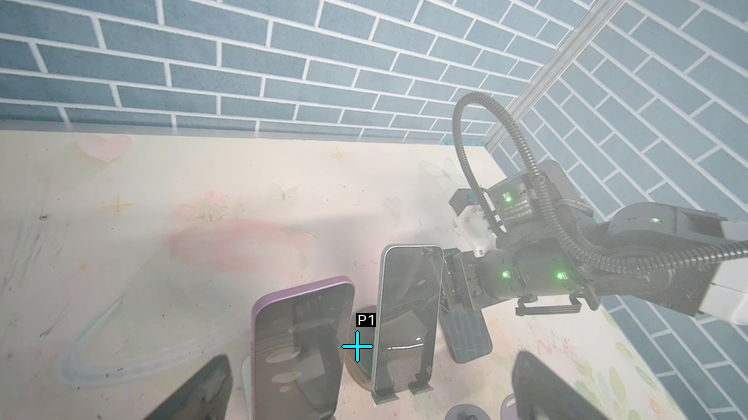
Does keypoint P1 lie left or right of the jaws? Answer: Left
